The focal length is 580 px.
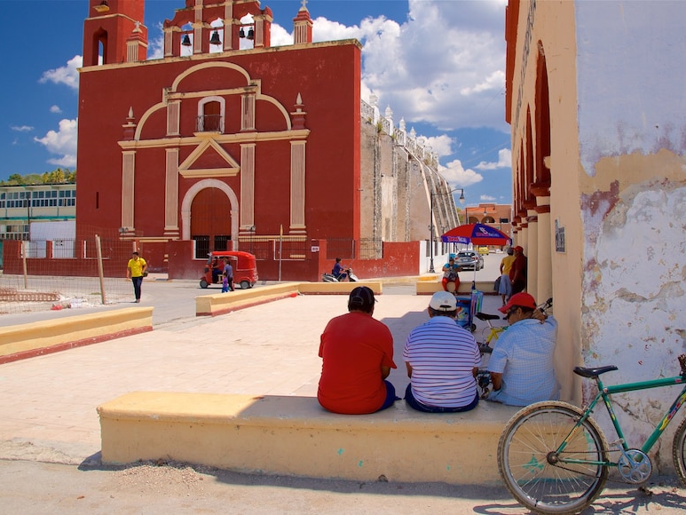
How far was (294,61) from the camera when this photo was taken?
28728mm

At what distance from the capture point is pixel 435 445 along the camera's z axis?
360 centimetres

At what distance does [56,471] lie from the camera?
4.11 m

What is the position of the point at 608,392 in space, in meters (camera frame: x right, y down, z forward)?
(1.52, 0.77, 3.23)

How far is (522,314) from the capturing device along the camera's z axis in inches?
162

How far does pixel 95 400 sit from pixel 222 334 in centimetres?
433

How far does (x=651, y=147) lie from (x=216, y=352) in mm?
6546

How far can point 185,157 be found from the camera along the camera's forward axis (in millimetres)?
30509

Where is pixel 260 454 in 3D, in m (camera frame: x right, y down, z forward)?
(-0.53, 1.29, 3.88)

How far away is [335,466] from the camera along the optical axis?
3.75 meters

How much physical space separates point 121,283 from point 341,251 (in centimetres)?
921

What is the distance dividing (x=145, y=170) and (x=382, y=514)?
30.4m

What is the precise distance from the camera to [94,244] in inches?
1155

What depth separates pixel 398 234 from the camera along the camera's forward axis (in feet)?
134

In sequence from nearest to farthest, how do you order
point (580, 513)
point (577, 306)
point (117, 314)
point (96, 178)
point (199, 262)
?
point (580, 513)
point (577, 306)
point (117, 314)
point (199, 262)
point (96, 178)

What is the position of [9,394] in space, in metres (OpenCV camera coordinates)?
(-3.38, 1.39, 6.23)

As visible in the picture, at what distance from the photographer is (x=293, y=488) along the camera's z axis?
143 inches

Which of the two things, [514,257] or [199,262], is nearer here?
[514,257]

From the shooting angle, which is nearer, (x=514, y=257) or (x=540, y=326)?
(x=540, y=326)

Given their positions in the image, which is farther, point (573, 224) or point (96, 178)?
point (96, 178)

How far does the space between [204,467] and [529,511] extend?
82.6 inches

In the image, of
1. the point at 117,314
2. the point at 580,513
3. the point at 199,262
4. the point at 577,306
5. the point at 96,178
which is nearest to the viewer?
the point at 580,513

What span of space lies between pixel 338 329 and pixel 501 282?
807cm
